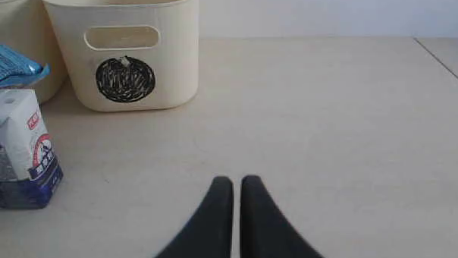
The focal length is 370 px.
<question>Which direction and how far sideways to align the fingertips with the carton at pixel <26, 148>? Roughly is fine.</question>
<answer>Left by 18cm.</answer>
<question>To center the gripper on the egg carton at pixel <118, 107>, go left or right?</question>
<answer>I don't see the egg carton anywhere in the frame.</answer>
